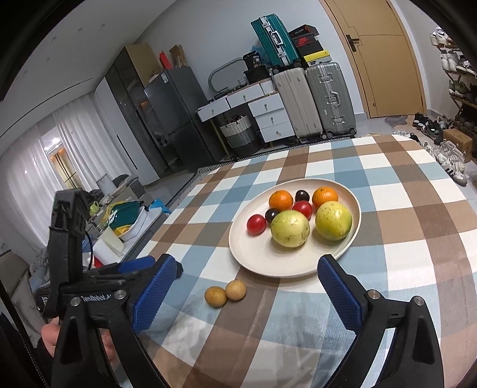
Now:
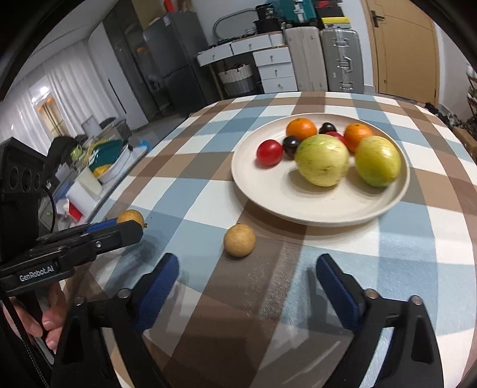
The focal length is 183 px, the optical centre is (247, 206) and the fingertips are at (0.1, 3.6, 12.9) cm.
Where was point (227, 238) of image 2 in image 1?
[227, 289]
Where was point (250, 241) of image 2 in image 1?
[242, 291]
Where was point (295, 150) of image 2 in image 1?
[270, 224]
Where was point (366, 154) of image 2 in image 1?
[319, 220]
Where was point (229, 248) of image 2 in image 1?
[228, 295]
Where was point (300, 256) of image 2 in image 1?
[275, 298]
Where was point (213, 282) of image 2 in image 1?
[219, 317]
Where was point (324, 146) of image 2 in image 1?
[286, 222]
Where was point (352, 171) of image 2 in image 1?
[315, 231]
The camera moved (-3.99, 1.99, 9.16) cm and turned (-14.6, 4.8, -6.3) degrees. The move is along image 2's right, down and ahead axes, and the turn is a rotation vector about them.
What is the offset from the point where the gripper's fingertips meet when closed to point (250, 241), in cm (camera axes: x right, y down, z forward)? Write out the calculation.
Match in image 1: (242, 291)
Lens distortion: small
With the camera's turn undone = (242, 291) rotated by (14.6, -4.8, 6.3) degrees = (221, 238)
Parallax in x = 221 - 250 = -29 px
Pixels from centre = 221 - 247 = -26 px
Depth = (focal length · move right - pixels from centre · move ahead) / parallax = (183 · (-3.99) - (-26) · 9.16) / (-29) = (-730.17 - (-238.16)) / (-29) = -492.01 / (-29) = 17.0 cm
Right of the camera = (x - centre x) · depth / focal length = (250 - 247) · 17.0 / 183 = 0.3 cm
Down from the camera = (y - centre y) · depth / focal length = (241 - 206) · 17.0 / 183 = 3.3 cm
Offset = (right, down, depth) - fingertips = (0.3, 3.3, 17.0) - (0.1, 3.6, 12.9) = (0.2, -0.3, 4.1) cm
Between the fingers? no
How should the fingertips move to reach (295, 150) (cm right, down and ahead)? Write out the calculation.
Match in image 1: (270, 224)
Lens distortion: too large to triangulate
Depth by eye ≈ 22.4 cm
Right of the camera ≈ 6.3 cm
Down from the camera ≈ -7.2 cm
Offset = (right, down, depth) - fingertips = (6.3, -7.2, 22.4) - (0.1, 3.6, 12.9) = (6.2, -10.8, 9.5) cm
Between the fingers? no
